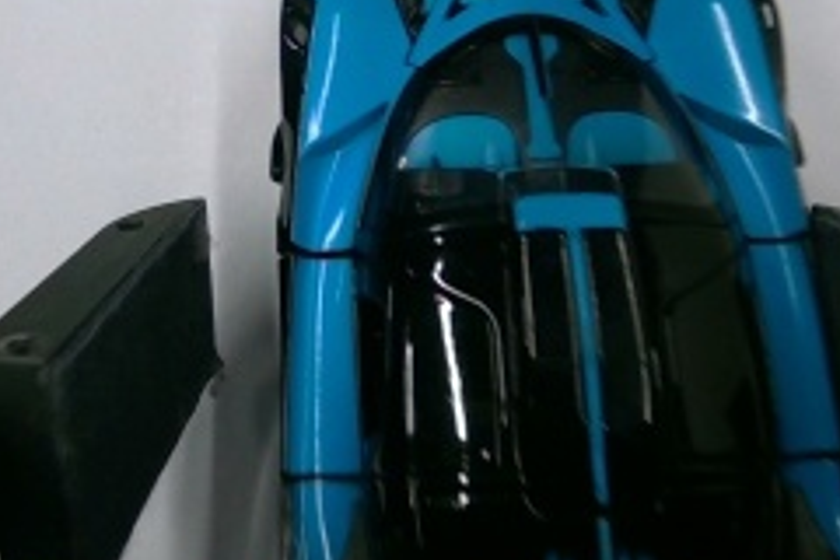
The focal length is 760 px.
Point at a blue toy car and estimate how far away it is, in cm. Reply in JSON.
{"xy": [565, 439], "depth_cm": 6.4}
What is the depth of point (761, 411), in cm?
6.9
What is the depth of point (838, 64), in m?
0.12
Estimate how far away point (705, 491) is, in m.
0.07
